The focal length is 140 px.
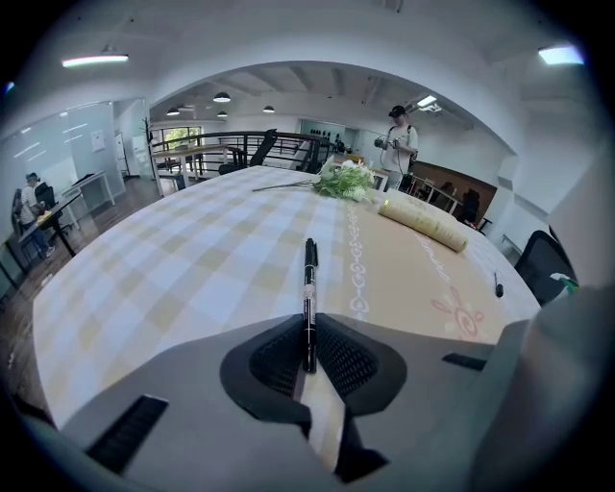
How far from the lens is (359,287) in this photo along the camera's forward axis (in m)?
0.153

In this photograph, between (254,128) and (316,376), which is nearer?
(316,376)

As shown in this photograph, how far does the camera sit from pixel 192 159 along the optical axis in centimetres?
245.1

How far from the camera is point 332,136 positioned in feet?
12.987

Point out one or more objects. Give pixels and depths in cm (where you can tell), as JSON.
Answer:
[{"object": "black pen", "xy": [309, 279], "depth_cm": 14.4}, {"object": "person", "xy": [399, 137]}, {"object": "tan book", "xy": [424, 219], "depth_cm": 27.8}]

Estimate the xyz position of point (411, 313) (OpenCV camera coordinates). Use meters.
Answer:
(0.116, 0.077, 0.131)

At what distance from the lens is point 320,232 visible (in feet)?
0.758

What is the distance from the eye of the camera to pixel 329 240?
21.6 cm

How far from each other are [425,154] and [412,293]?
6134 mm

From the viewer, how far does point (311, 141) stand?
7.069 feet

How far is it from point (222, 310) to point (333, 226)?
0.208 metres

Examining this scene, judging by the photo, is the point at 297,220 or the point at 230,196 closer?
the point at 297,220

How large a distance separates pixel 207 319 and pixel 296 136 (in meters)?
2.729

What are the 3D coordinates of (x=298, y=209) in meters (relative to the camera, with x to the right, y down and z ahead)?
(-0.017, -0.068, 0.284)

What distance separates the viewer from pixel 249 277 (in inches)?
5.73

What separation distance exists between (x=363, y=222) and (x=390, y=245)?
0.248 ft

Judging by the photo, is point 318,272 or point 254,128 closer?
point 318,272

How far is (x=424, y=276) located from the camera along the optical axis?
18.0cm
